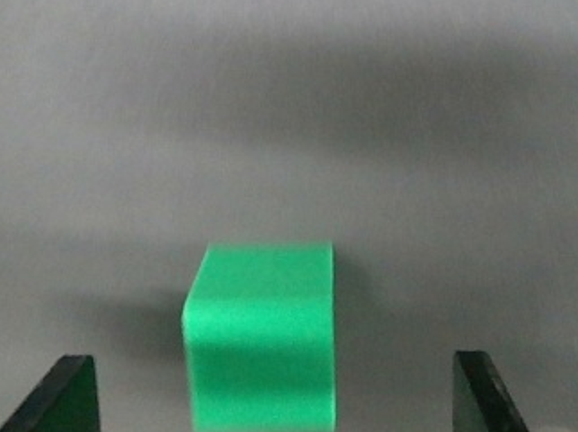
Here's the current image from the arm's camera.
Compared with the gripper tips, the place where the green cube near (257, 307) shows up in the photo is higher.
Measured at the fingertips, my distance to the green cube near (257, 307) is 28 mm.
